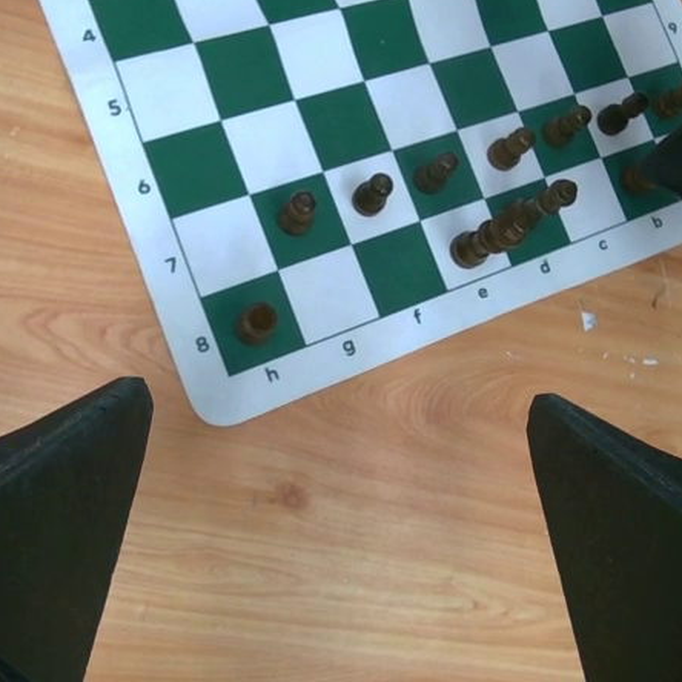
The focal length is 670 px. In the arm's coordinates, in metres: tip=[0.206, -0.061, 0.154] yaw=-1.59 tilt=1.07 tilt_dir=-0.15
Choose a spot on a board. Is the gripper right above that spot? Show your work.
Board: at (284, 68)
Spot straight below the gripper: (258, 420)
Offset right in the picture ≈ 0.005 m
Offset up in the picture ≈ 0.165 m
Picture right, in the arm's axes = (cos(yaw), sin(yaw)) = (cos(-1.59), sin(-1.59)) = (-0.019, -1.000)
Picture up, in the arm's axes = (-sin(yaw), cos(yaw)) = (1.000, -0.019)
Move = offset right × picture right + offset up × picture up = 0.005 × (-0.019, -1.000) + 0.165 × (1.000, -0.019) = (0.165, -0.008) m
Goal = tip + move = (0.206, -0.061) + (0.165, -0.008) = (0.371, -0.069) m
Length of the move = √(0.165² + (-0.008)²) = 0.165 m
Lined up (within 0.02 m)? 0.165 ≥ 0.02, so no
